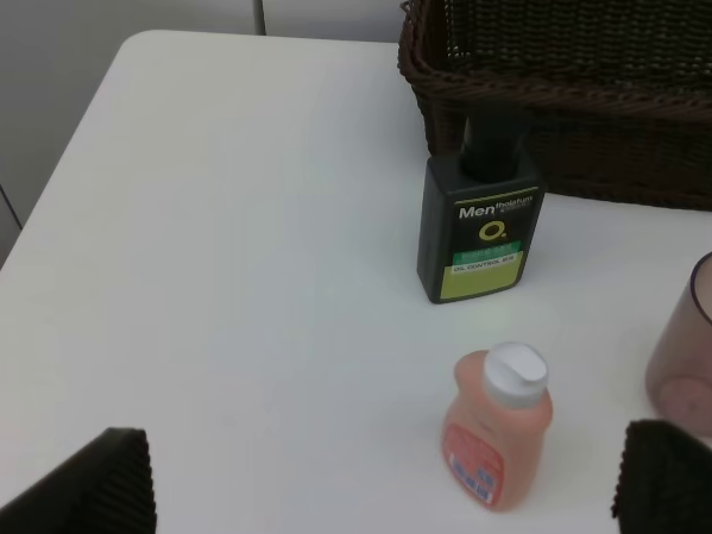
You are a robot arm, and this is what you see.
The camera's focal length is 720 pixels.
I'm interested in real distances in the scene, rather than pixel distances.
Q: distance between point (44, 347) and point (559, 264)?
A: 0.379 m
Q: distance between point (230, 20) and point (300, 121)?
A: 0.211 m
Q: distance between point (131, 239) and point (577, 169)?
A: 0.356 m
Q: what depth is point (44, 347) at
A: 0.507 m
Q: What's the range from the camera to point (550, 330)?
A: 0.513 m
Q: How far away does point (559, 264) sit from the point where this was shot?
A: 0.552 m
Q: Estimate how far from the lens point (577, 169) is.
A: 0.572 m
Q: Along the viewing direction, how far away is point (230, 20)?
A: 0.799 m
